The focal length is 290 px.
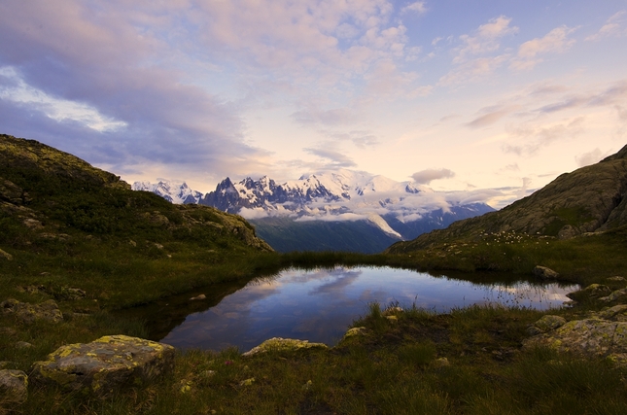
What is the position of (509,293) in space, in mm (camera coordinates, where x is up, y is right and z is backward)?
(-5773, 13102, -19641)

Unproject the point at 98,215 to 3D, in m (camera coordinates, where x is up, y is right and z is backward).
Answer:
(-0.74, -20.33, -27.86)

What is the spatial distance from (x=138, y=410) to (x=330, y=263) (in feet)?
97.0

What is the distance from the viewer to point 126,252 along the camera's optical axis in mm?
24969

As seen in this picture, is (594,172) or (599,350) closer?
(599,350)

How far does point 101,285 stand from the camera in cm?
1825

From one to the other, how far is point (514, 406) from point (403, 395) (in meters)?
1.98

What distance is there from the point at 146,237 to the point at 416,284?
25.7 m

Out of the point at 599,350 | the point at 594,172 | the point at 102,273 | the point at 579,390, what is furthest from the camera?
the point at 594,172

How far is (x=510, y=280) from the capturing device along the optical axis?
23.5 meters

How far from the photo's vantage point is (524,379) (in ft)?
20.2

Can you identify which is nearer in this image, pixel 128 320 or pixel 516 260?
pixel 128 320

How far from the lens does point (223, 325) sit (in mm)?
15297

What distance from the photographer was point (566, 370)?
578 cm

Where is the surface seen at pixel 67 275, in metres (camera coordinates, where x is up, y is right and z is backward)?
(-4.17, -15.08, -18.05)

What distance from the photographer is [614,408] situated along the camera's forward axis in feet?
14.4

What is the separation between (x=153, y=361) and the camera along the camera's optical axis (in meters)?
7.30

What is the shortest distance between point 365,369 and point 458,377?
7.73ft

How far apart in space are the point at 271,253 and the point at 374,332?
86.7 feet

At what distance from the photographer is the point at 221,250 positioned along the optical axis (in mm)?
32938

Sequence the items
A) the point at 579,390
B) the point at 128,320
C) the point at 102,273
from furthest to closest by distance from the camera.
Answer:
the point at 102,273 > the point at 128,320 > the point at 579,390

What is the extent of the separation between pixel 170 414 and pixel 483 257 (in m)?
30.1
